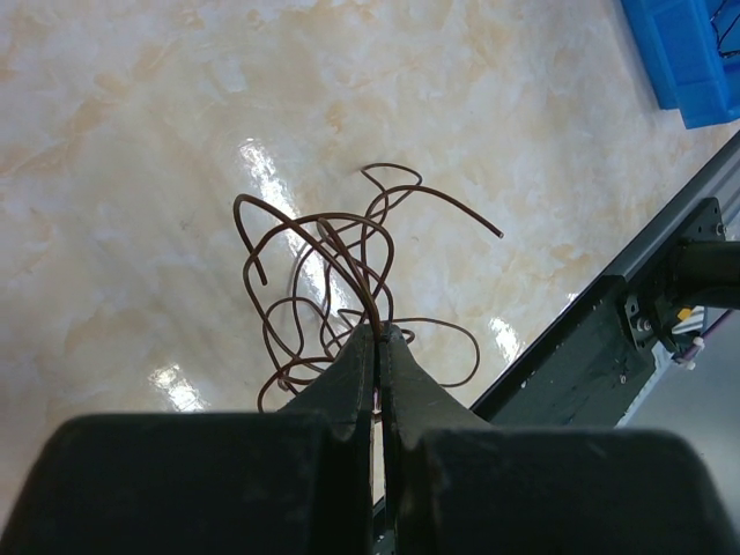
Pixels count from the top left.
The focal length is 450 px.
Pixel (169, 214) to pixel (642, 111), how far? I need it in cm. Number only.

40.3

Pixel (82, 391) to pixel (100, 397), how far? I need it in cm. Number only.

0.7

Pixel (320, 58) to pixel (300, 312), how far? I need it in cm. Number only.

13.1

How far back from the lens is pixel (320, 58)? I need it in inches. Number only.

9.1

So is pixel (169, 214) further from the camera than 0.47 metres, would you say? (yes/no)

no

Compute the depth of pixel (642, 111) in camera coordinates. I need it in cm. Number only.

39.9

